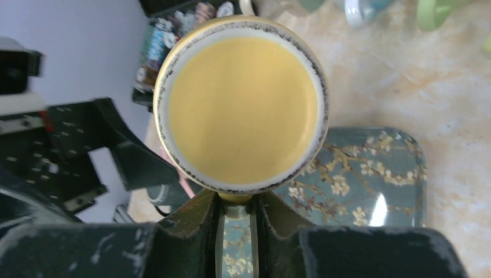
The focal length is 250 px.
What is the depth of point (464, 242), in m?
0.24
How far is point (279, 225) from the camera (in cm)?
7.3
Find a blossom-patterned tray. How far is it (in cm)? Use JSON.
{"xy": [358, 187], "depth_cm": 30.8}
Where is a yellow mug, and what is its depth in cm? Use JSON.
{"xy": [188, 123], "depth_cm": 7.7}
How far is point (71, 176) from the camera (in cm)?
23.2
